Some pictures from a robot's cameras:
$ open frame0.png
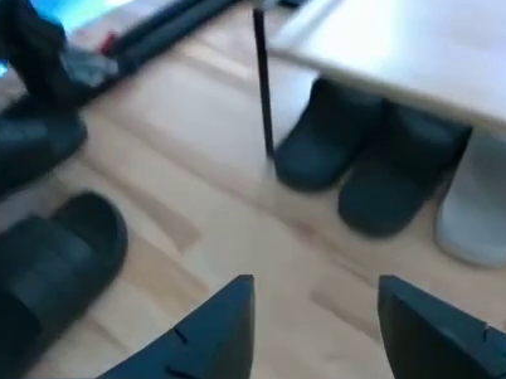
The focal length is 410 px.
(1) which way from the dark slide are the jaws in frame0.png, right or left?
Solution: right
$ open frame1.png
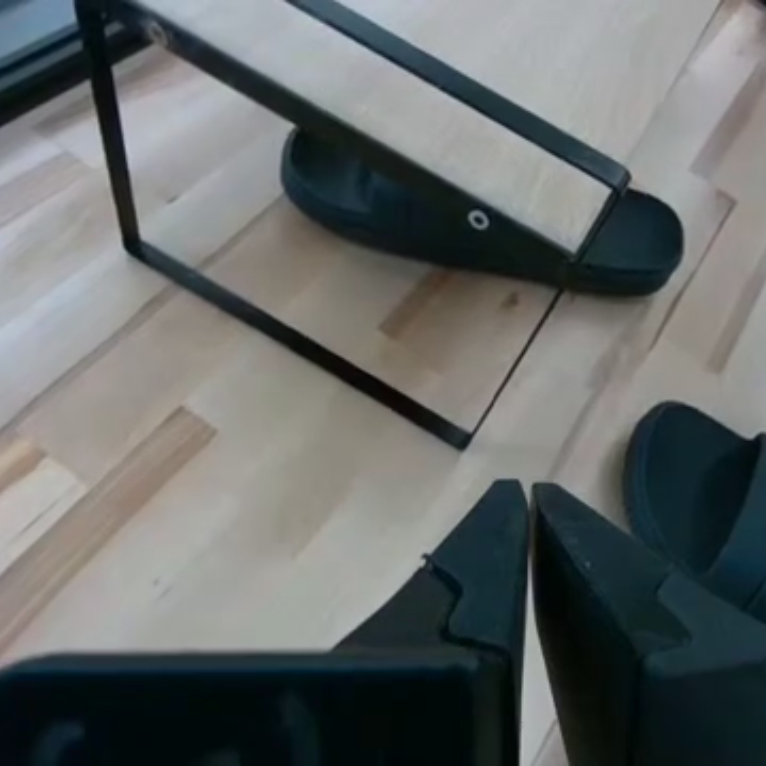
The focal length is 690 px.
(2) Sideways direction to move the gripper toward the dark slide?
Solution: right
